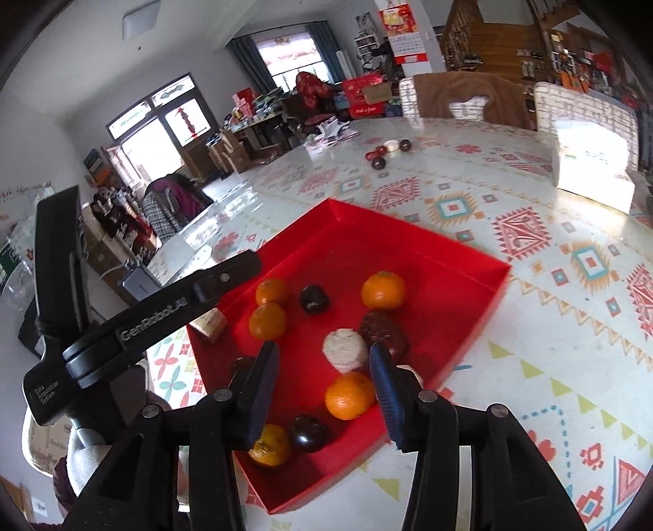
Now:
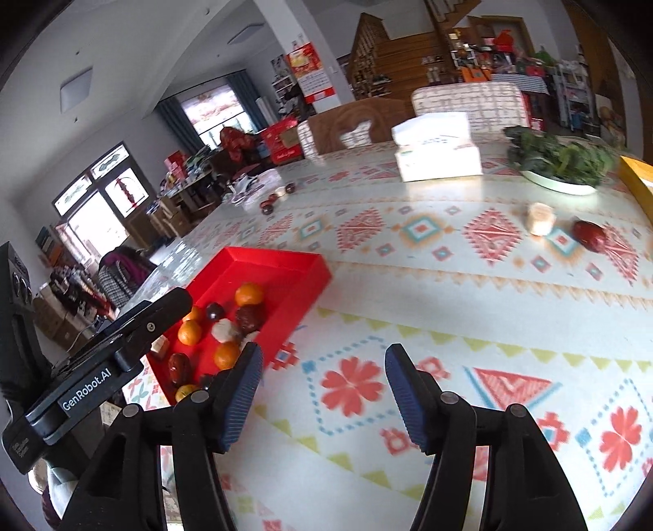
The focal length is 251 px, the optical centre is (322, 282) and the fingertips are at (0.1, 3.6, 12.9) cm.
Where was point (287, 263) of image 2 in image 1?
[438, 255]
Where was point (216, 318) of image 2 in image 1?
[316, 309]
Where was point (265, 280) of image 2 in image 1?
[391, 264]
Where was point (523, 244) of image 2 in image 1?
out of view
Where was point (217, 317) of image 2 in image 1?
[319, 309]
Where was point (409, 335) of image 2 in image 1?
[586, 412]
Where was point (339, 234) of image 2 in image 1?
[497, 230]
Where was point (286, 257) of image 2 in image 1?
[434, 243]
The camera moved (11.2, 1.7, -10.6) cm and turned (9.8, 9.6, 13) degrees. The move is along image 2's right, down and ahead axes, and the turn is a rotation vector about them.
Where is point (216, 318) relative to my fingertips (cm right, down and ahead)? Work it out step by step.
Match in image 1: (316, 309)
Lens distortion: too large to triangulate
Estimated depth ≈ 31.6 cm
Right of the camera ≈ -14.4 cm
Down from the camera ≈ 4.9 cm
From the fingertips = (right, down, depth) - fingertips = (-14.4, 4.9, 31.6) - (0.1, 3.6, 12.9) = (-14.5, 1.3, 18.7) cm
Between the fingers? no
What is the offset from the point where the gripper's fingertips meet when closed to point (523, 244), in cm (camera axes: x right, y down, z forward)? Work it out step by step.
Match in image 1: out of view, so can't triangulate
Estimated depth ≈ 20.4 cm
Right of the camera ≈ 21.7 cm
Down from the camera ≈ -4.1 cm
From the fingertips = (right, down, depth) - fingertips = (21.7, -4.1, 20.4) - (0.1, 3.6, 12.9) = (21.6, -7.7, 7.5) cm
Between the fingers? no
